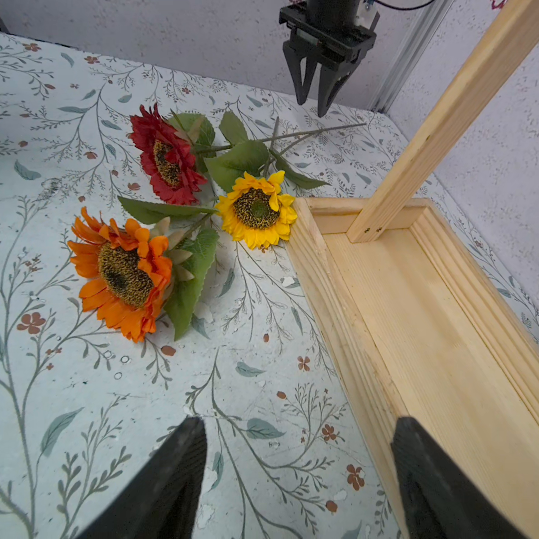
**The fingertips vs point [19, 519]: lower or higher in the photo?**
higher

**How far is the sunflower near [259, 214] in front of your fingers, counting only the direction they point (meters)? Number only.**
0.259

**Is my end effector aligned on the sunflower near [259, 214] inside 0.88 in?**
no

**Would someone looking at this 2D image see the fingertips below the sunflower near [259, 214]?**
yes

